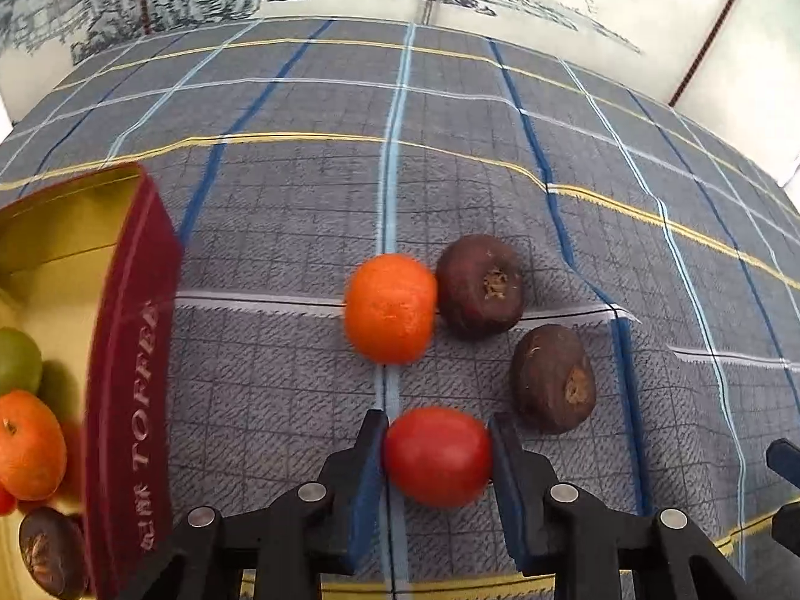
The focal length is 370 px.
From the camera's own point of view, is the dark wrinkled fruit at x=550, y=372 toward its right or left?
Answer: right
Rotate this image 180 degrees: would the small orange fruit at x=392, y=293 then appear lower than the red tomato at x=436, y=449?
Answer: yes
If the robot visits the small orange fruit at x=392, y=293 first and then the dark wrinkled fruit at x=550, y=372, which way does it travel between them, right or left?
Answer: right
